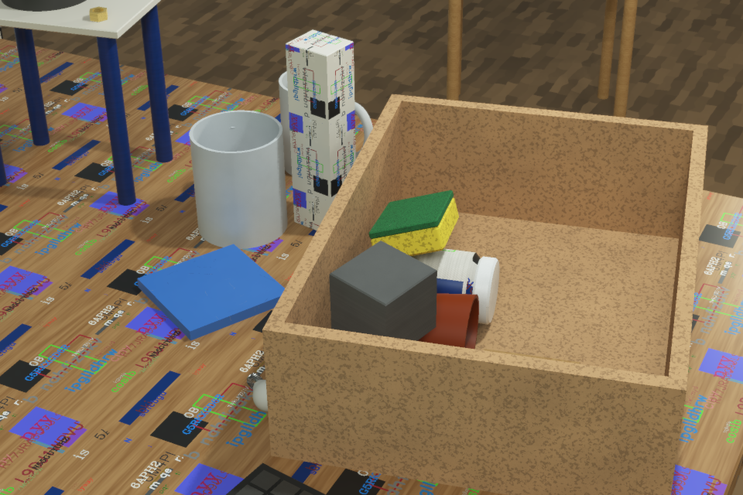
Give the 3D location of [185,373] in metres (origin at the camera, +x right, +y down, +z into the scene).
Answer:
(-0.156, 0.106, 1.096)

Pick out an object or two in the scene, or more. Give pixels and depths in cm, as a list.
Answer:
- block [384,295]: 98.2 cm
- tile [211,291]: 118.2 cm

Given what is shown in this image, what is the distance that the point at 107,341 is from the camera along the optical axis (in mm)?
1136

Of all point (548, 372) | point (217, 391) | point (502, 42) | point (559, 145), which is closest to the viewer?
point (548, 372)

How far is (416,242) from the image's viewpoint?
1087mm

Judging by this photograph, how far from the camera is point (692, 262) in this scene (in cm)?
101.2

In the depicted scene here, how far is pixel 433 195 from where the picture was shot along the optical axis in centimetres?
116.0

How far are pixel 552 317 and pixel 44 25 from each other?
55.1cm

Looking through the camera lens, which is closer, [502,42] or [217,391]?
[217,391]

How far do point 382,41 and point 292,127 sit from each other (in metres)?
2.489

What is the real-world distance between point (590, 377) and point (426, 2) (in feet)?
10.298

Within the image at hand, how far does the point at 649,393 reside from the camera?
2.915 ft

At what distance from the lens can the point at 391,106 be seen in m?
1.248

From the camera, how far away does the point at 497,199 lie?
128.9cm

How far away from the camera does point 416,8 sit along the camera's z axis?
388.3 centimetres

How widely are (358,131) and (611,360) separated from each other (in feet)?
1.574

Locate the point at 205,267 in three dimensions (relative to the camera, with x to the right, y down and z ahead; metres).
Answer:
(-0.154, 0.019, 1.215)

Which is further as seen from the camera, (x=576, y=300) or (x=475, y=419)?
(x=576, y=300)
